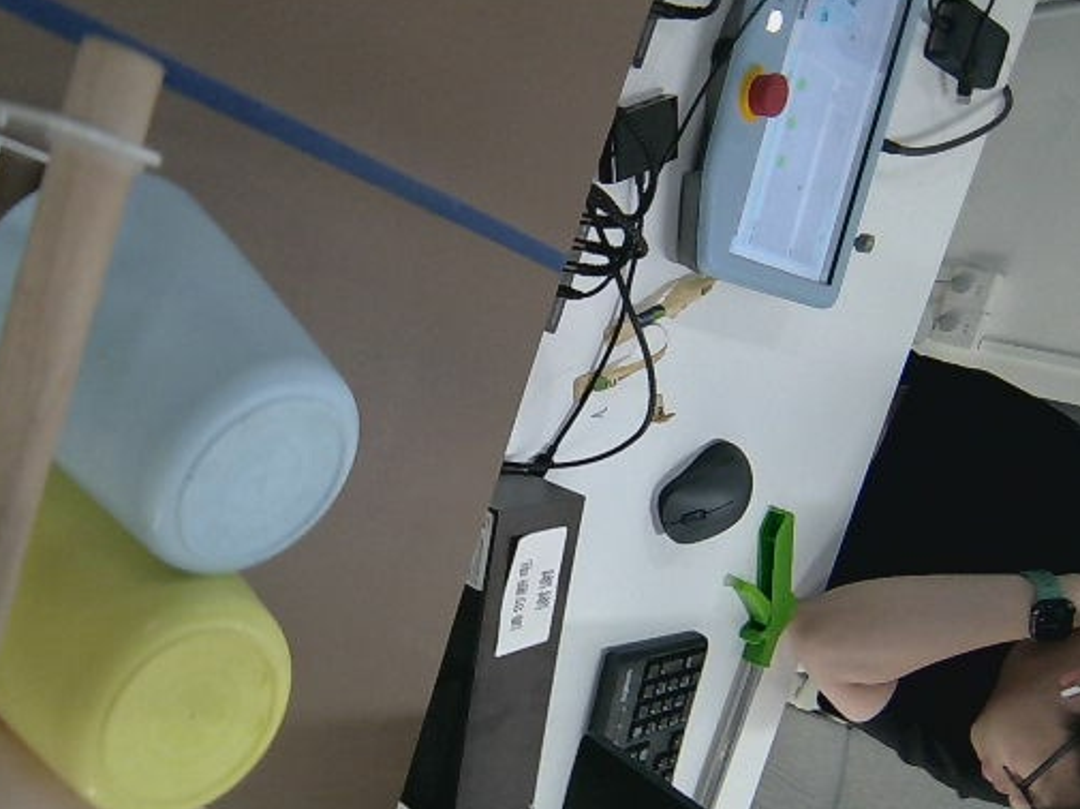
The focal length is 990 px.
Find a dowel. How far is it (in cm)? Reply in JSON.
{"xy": [114, 84], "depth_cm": 16.0}
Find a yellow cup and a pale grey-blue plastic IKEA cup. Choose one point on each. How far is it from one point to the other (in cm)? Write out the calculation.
Yellow cup: pixel (144, 673), depth ≈ 21.6 cm
Pale grey-blue plastic IKEA cup: pixel (214, 422), depth ≈ 20.6 cm
Difference in the image plane ≈ 5.7 cm
Depth difference = 21.6 - 20.6 = 1.0 cm
Straight-line distance = √(difference in the image plane² + depth difference²) = √(5.7² + 1.0²) = 5.8 cm
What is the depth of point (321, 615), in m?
0.465
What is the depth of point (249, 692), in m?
0.236
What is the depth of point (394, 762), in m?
0.528
